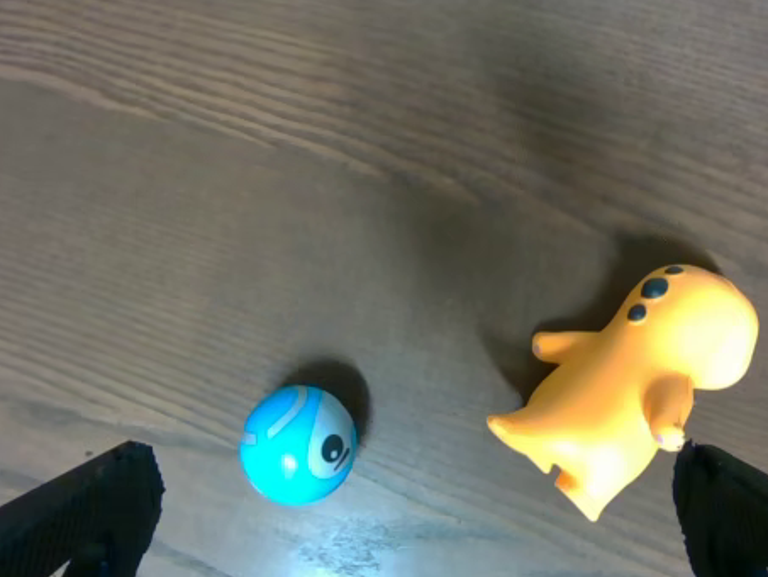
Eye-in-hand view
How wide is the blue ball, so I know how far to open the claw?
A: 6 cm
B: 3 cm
A
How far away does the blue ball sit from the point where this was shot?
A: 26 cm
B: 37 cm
A
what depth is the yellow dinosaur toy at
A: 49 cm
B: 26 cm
B
